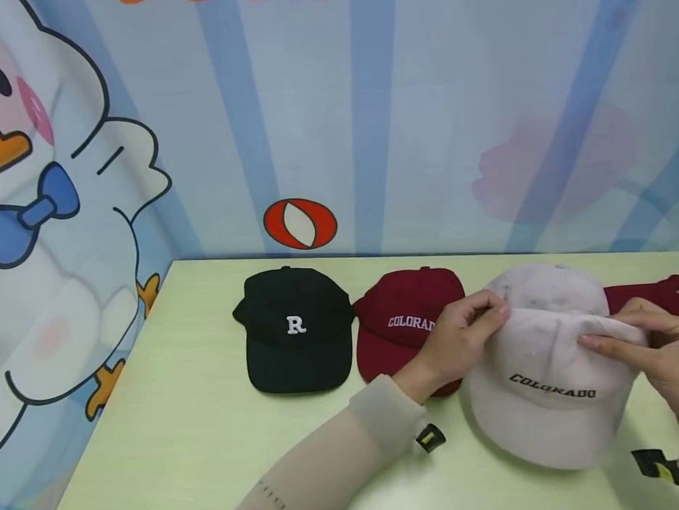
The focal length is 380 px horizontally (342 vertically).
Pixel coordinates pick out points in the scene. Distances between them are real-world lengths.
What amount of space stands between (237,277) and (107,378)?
0.970 feet

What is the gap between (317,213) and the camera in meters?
0.699

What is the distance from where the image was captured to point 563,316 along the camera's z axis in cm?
39.5

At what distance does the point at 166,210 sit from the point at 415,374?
54.5 cm

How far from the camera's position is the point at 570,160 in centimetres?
60.0

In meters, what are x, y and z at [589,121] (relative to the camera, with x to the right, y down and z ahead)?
(0.354, -0.209, 0.561)

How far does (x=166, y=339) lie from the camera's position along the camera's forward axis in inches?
24.45

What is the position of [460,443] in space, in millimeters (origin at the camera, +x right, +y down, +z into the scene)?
(159, 276, 508)

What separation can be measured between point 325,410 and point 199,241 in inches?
17.18

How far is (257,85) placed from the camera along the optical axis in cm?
51.6

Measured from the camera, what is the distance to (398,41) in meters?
0.477

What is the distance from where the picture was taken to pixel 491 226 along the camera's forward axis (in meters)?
0.714

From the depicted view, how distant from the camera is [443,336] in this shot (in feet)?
1.349

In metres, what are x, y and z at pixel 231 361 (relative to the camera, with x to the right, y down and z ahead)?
(-0.175, 0.190, 0.594)

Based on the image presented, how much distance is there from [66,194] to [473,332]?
50.8cm

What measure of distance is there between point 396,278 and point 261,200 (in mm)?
285

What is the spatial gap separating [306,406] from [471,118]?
20.38 inches

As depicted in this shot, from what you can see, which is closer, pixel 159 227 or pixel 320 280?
pixel 320 280

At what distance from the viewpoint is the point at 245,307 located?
2.077 feet

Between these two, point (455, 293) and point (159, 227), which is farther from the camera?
point (159, 227)
